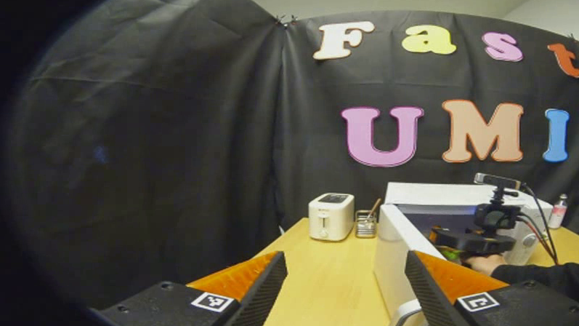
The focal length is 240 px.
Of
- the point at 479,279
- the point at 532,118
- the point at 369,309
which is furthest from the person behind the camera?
the point at 532,118

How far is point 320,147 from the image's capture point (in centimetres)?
91.1

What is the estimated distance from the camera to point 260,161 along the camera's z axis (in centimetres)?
93.8

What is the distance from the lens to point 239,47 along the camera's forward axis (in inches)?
31.27

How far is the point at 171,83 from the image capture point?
60.9 centimetres

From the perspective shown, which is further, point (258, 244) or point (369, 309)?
point (258, 244)

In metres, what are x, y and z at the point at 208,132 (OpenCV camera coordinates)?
(-0.276, -0.113, 0.746)

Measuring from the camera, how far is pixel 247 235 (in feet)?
2.92

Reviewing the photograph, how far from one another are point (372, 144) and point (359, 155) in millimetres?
70

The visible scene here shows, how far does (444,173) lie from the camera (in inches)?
28.61

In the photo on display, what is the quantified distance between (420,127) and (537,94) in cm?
60.5

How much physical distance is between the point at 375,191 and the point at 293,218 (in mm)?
383

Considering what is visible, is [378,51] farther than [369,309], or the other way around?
[378,51]

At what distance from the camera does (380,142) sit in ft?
2.67

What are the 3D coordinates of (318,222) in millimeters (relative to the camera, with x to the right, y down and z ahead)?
(84, 206, 686)

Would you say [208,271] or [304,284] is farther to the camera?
[208,271]

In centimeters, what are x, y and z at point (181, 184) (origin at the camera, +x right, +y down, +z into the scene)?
(-34.5, 7.1, 67.7)

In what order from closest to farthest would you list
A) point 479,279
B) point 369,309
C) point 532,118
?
point 479,279 < point 369,309 < point 532,118

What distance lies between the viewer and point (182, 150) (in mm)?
675

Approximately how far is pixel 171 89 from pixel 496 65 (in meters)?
1.19

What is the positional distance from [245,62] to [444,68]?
77.3cm

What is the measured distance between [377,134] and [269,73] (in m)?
0.54

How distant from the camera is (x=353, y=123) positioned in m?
0.85
